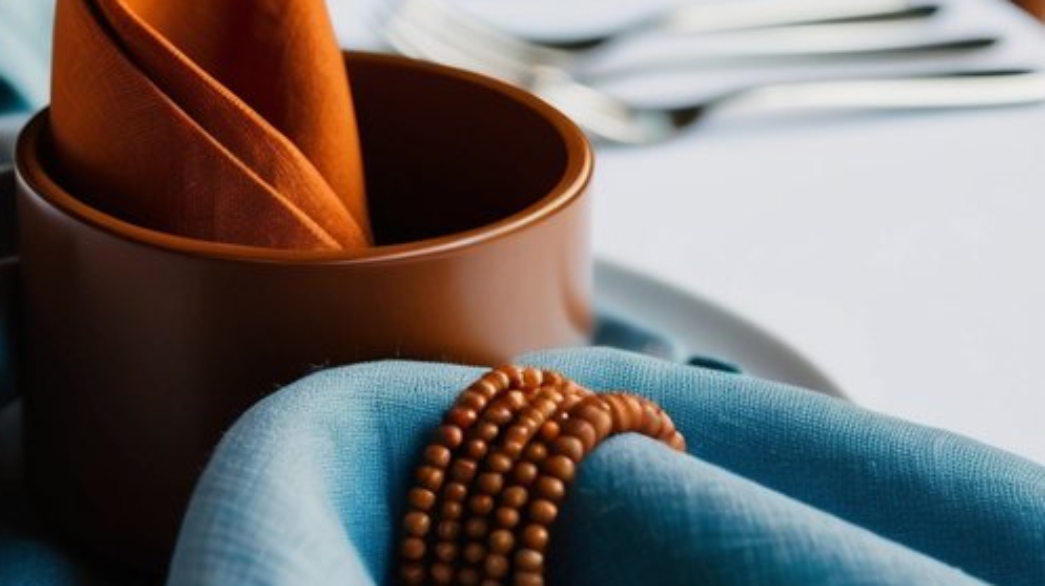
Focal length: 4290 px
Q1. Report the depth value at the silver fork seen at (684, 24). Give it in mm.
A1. 980 mm

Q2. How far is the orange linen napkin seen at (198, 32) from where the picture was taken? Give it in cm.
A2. 73.7 cm

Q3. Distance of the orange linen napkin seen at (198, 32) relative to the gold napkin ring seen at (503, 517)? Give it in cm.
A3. 11.6 cm

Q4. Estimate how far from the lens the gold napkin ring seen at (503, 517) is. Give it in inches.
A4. 26.0 in

